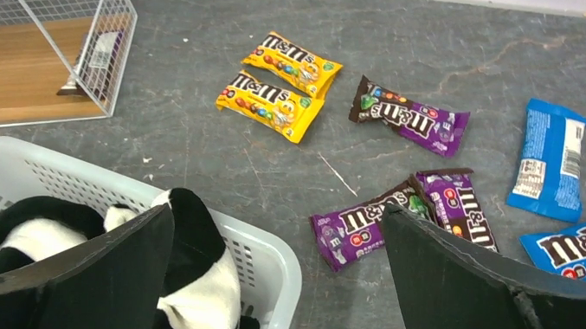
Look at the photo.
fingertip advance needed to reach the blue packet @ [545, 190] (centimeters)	14
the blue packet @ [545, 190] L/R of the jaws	right
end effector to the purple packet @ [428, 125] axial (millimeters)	220
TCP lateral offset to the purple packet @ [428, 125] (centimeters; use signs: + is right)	+17
